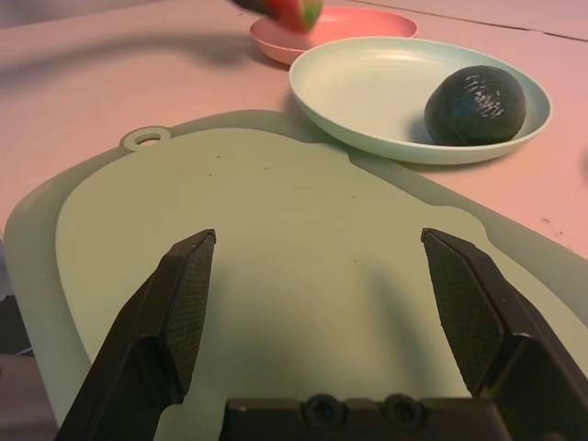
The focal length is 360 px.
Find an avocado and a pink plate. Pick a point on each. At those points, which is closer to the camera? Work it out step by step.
Avocado: at (476, 107), depth ≈ 20.0 cm
Pink plate: at (340, 23), depth ≈ 44.9 cm
Compare the depths: 20.0 < 44.9
Closer to the camera: avocado
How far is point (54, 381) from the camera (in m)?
0.13
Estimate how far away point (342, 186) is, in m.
0.21
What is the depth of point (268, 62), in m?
0.38
